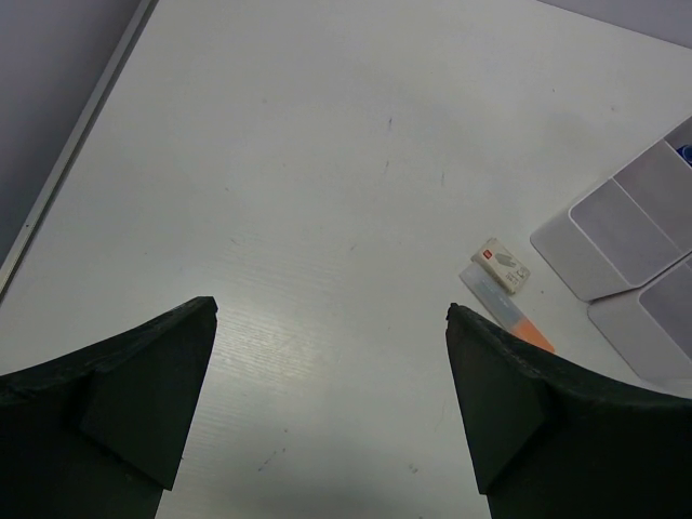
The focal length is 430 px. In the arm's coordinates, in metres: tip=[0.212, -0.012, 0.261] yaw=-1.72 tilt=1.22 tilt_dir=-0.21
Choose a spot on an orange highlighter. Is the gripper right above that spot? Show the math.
Orange highlighter: pixel (510, 318)
Spot straight below the gripper: (296, 371)
Gap right in the picture: about 0.205 m
Gap up in the picture: about 0.053 m
Picture right, in the arm's axes = (cos(yaw), sin(yaw)) = (cos(-1.72), sin(-1.72)) = (-0.149, -0.989)
Picture up, in the arm's axes = (-sin(yaw), cos(yaw)) = (0.989, -0.149)
Move = gap right * picture right + gap up * picture up = 0.205 * (-0.149, -0.989) + 0.053 * (0.989, -0.149) = (0.022, -0.211) m
Target = tip + move = (0.212, -0.012) + (0.022, -0.211) = (0.234, -0.223) m
Length of the move = sqrt(0.022^2 + (-0.211)^2) = 0.212 m
Lined up (within 0.02 m)? 0.212 >= 0.02, so no
